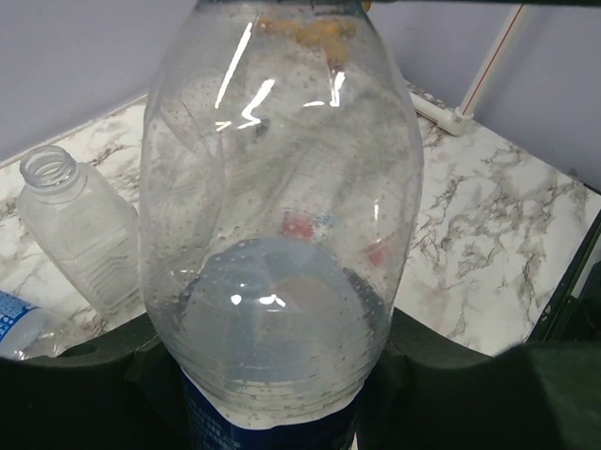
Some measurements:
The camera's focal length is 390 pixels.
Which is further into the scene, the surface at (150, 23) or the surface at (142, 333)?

the surface at (150, 23)

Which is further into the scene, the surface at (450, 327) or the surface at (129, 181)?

the surface at (129, 181)

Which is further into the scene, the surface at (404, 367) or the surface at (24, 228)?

the surface at (24, 228)

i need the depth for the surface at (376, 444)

3.2 in

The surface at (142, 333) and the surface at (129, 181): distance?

21.4 in

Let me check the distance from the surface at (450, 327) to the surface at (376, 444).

18.2 in

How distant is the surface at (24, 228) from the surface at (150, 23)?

14.9 in

